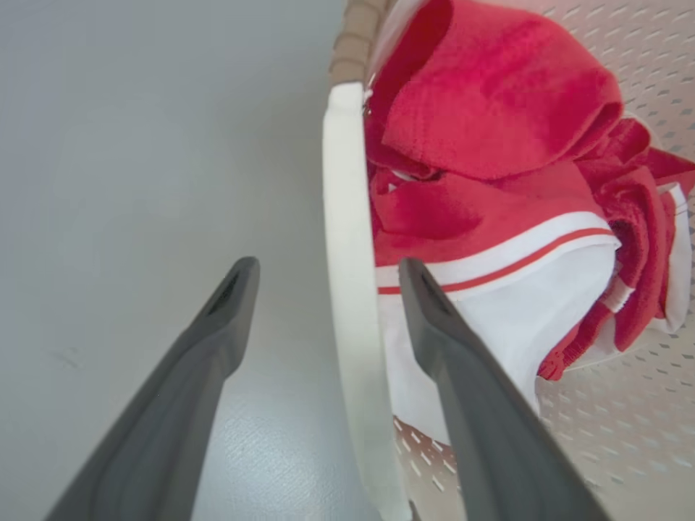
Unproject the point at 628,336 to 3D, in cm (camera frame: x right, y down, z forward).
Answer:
(14.6, 4.0, 19.4)

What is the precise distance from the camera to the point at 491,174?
13.3 centimetres

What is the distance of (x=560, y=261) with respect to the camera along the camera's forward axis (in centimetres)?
13.6

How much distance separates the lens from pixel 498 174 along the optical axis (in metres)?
0.133

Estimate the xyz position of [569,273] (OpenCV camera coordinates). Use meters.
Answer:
(0.083, 0.005, 0.139)

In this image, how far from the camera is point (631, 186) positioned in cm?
17.4

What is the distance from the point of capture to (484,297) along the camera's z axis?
0.131 metres

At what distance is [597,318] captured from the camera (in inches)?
7.62

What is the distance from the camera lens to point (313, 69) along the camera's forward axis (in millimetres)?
251

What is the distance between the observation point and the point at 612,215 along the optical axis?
0.557 feet

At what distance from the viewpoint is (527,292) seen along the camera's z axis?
0.135 m
